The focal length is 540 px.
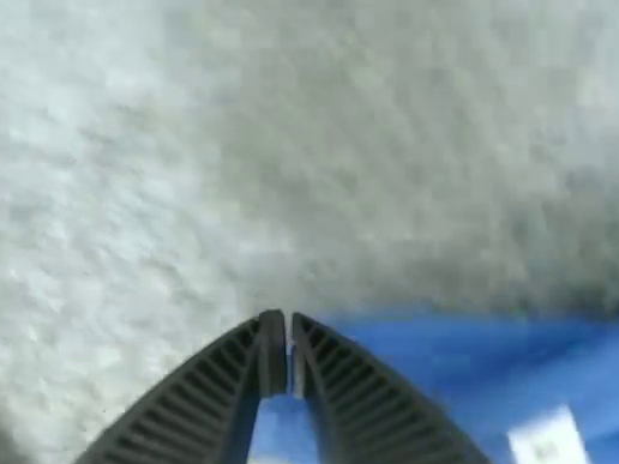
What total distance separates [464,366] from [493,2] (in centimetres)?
9.4

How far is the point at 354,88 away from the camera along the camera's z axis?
0.139 m

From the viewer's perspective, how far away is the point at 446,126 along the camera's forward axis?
0.461 feet

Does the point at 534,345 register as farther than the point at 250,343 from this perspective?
Yes

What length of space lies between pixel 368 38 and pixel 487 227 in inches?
2.31

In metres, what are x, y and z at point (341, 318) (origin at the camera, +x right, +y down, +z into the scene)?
(0.009, 0.025, 0.155)

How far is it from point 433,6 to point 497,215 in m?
0.056

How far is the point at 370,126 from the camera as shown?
0.463ft

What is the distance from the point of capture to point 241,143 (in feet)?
0.470

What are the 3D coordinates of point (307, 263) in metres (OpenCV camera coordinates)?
(-0.001, 0.009, 0.151)

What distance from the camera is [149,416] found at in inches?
3.71

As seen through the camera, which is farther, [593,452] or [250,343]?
[593,452]

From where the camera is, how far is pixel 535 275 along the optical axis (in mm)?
150

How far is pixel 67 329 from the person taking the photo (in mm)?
158

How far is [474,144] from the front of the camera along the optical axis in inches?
5.57

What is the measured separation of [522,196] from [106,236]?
11.4 centimetres

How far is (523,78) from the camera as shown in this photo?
137mm

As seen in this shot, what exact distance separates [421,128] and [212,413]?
8.7cm

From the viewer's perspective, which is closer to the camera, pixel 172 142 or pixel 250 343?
pixel 250 343

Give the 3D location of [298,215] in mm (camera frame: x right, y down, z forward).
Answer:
(-3, -5, 148)
